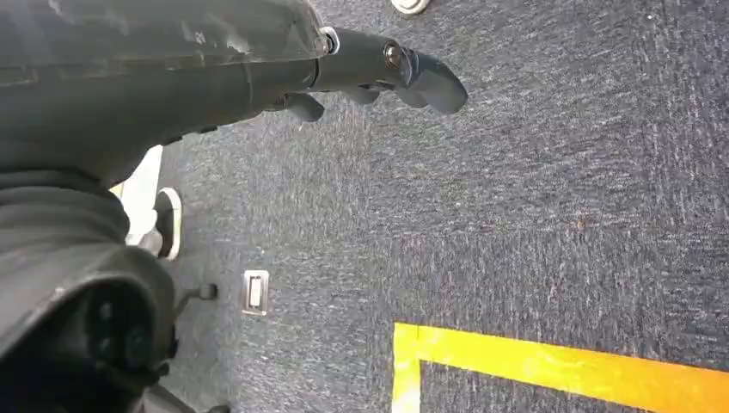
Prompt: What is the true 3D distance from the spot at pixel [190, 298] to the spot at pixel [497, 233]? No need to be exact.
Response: about 1.06 m

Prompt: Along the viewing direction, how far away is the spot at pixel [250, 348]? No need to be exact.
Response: about 1.01 m

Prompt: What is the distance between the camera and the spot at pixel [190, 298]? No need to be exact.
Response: about 1.22 m

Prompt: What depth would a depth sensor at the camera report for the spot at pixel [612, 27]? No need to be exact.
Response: about 0.54 m

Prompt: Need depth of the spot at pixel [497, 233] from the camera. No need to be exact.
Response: about 0.59 m

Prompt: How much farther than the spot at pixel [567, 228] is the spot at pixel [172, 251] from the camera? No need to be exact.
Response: about 0.84 m

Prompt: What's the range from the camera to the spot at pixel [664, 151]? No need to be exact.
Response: about 0.47 m

